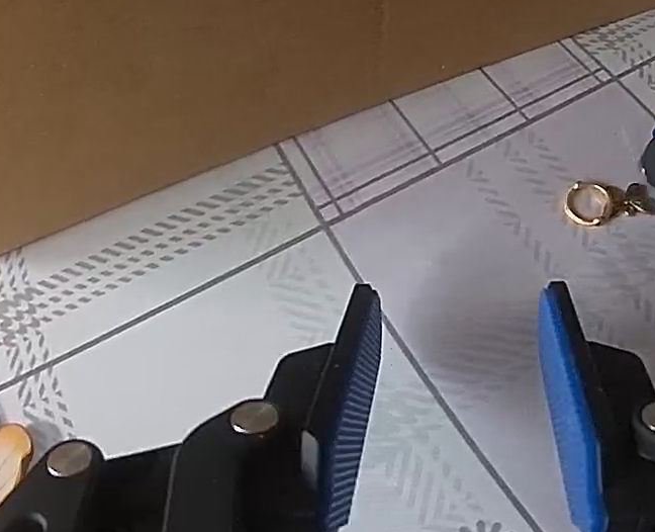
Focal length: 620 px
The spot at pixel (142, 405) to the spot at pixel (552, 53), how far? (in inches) 6.1 in
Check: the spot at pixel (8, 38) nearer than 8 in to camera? yep
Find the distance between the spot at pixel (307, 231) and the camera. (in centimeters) 15.5 cm
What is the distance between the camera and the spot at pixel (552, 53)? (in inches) 6.9 in
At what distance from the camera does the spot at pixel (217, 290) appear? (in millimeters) 150 mm
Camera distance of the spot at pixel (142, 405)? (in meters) 0.138 m
